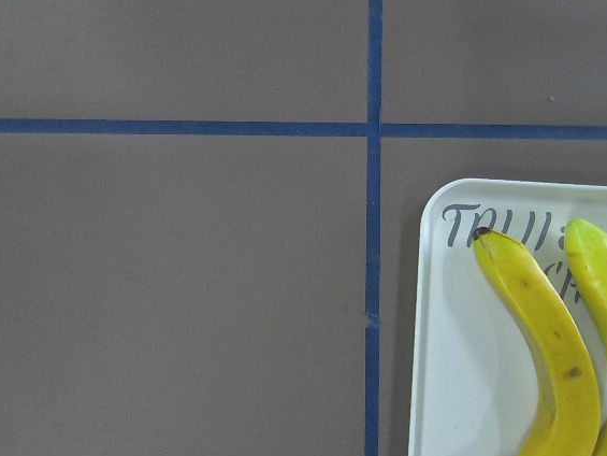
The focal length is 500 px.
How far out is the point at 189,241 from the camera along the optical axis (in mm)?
358

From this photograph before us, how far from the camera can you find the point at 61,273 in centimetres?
35.8

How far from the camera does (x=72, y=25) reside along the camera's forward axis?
14.15 inches

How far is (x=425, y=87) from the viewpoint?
0.357 metres

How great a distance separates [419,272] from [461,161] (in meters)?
0.085

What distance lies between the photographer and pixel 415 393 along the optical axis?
34.9 centimetres

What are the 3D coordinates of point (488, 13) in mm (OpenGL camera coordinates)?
(132, 154, -357)

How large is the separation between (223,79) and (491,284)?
236 mm

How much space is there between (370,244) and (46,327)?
0.238 meters

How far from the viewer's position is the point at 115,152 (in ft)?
1.176

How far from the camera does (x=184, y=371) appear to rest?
0.357 m

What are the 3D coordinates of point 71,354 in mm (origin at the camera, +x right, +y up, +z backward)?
(-165, -90, -358)

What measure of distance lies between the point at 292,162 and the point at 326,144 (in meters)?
0.027

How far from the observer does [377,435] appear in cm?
35.5

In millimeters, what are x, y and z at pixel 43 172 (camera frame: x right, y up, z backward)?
(-184, 39, -359)

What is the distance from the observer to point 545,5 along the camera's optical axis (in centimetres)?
35.7

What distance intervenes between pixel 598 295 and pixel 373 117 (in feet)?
0.641

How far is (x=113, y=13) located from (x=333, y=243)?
0.226 meters
